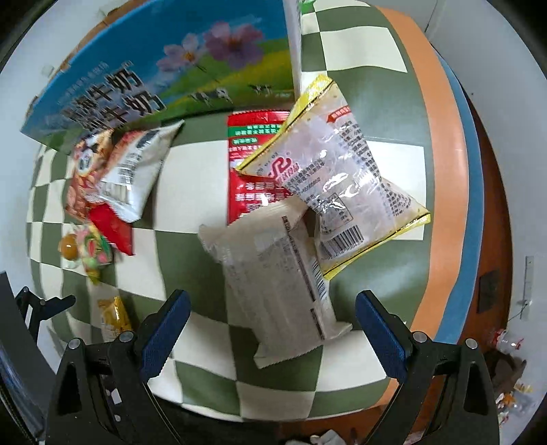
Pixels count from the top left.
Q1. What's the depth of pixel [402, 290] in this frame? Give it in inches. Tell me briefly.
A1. Looks like 5.8 in.

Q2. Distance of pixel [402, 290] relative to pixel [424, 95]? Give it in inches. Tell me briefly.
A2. approx 7.4 in

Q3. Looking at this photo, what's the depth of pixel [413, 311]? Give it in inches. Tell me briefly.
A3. Estimated at 5.8 in.

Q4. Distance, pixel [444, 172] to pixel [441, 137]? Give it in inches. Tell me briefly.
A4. Estimated: 1.3 in.

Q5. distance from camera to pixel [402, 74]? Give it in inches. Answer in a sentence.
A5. It's about 5.1 in away.

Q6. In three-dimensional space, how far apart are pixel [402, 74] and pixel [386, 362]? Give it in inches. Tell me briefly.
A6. Best guess: 9.1 in.

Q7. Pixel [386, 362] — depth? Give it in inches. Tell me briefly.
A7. Roughly 2.8 in from the viewpoint.

